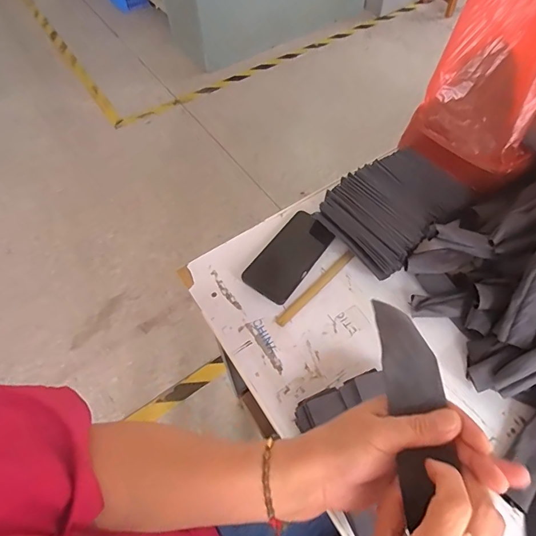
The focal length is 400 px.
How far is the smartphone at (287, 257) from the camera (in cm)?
63.4
